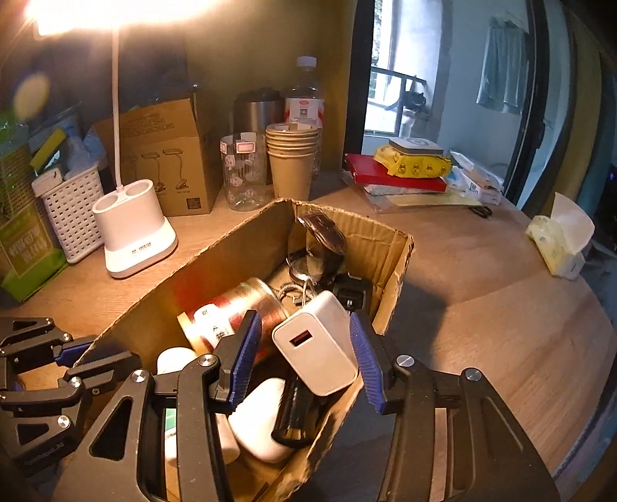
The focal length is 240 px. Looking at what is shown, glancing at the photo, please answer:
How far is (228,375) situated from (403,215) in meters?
0.34

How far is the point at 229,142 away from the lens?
11.23 inches

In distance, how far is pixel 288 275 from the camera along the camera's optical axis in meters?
0.23

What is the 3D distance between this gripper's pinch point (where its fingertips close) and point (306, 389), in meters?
0.04

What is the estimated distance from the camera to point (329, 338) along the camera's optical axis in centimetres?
12.7

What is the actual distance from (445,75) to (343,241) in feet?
7.78

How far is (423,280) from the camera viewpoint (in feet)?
0.78

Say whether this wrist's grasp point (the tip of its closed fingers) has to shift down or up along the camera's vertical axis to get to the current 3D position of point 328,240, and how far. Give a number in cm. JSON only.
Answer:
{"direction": "up", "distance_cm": 4.5}

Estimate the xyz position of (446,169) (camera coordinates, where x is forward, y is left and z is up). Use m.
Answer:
(0.360, -0.257, 0.151)

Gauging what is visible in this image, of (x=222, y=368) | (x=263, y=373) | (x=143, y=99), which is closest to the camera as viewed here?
(x=222, y=368)

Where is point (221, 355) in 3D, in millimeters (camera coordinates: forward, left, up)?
(82, 33, -40)

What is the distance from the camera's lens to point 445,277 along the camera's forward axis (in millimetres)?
242

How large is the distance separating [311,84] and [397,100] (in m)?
2.08

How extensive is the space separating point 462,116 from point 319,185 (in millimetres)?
2294

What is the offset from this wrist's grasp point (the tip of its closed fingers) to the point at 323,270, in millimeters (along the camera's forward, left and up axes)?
(70, -14, 21)

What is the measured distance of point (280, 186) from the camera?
0.33 metres

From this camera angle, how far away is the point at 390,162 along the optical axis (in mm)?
367

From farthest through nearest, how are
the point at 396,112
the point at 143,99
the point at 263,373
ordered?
the point at 396,112
the point at 143,99
the point at 263,373

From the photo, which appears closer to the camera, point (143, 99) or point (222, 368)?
point (222, 368)

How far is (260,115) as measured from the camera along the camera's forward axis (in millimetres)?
332

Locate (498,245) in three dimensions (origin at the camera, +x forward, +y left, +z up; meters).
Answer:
(0.291, -0.312, 0.010)

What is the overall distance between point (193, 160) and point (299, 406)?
11.87 inches

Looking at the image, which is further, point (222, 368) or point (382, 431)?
point (382, 431)

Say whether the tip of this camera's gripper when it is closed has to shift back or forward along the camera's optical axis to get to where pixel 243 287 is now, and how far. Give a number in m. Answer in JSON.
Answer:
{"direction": "forward", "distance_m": 0.023}

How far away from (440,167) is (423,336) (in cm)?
31.6

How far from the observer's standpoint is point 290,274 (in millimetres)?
232
